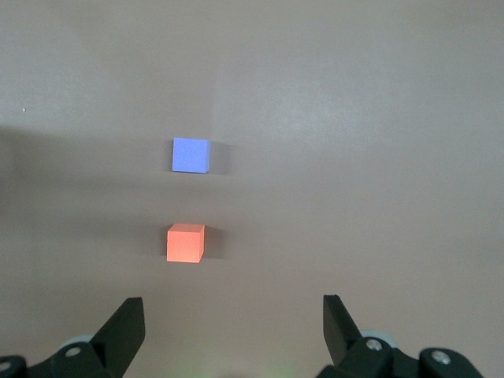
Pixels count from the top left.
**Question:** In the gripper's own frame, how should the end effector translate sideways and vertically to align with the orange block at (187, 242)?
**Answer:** Left 113 millimetres, down 87 millimetres

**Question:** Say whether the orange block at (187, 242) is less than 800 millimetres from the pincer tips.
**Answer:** Yes

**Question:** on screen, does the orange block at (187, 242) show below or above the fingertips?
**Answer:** Above

